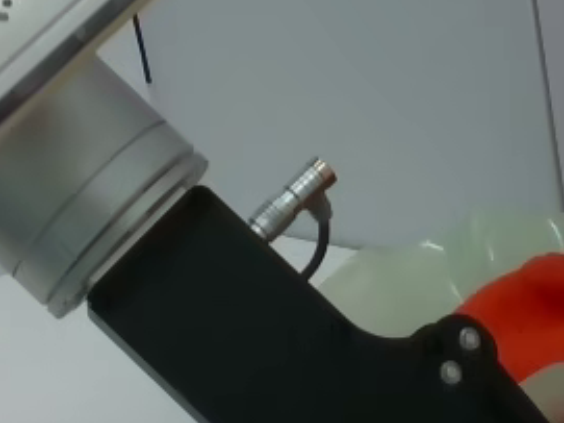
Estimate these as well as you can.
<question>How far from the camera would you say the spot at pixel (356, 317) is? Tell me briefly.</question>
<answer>Depth: 55.5 cm.</answer>
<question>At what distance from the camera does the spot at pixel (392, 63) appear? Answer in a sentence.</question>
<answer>I'd estimate 73.1 cm.</answer>
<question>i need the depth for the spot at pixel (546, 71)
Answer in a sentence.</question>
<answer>I'd estimate 63.7 cm.</answer>
